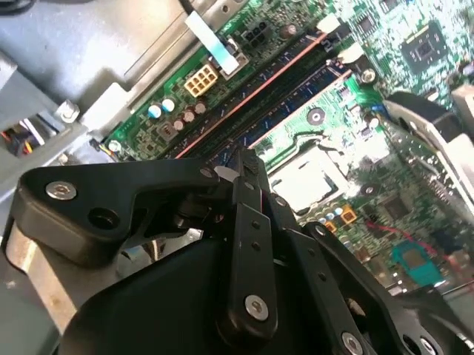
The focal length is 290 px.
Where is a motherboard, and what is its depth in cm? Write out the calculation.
Pixel: (321, 63)
Edge pixels: (100, 147), (432, 147)
Apparent size = 432 - 100 = 332 px
True size ≈ 19.8 cm
Depth = focal length · true size / apparent size = 290 · 19.8 / 332 = 17.3 cm
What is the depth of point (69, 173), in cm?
7.5
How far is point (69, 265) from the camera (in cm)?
6.5
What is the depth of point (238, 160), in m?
0.141
